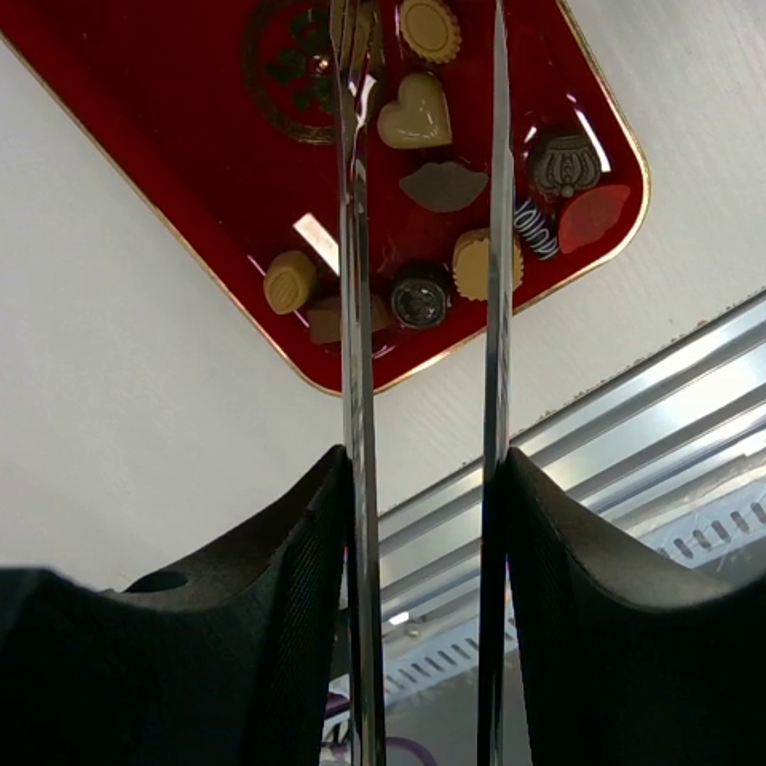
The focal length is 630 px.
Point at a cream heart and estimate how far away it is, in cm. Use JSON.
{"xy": [414, 120], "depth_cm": 22.9}
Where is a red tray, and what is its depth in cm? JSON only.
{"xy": [225, 147], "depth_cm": 25.0}
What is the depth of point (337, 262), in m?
0.272
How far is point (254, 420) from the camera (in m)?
0.320
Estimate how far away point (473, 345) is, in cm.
29.1
